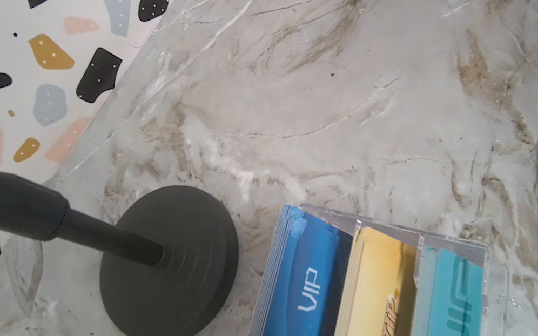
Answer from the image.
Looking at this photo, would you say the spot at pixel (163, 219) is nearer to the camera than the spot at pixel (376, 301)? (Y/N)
N
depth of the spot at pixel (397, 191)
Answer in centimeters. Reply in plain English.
The spot at pixel (397, 191) appears at a camera distance of 24.9 cm.
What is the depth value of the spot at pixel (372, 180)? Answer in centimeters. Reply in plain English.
The camera is separated from the spot at pixel (372, 180) by 25.9 cm.
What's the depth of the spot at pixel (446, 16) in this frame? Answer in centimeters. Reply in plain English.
The z-distance from the camera to the spot at pixel (446, 16) is 28.9 cm.
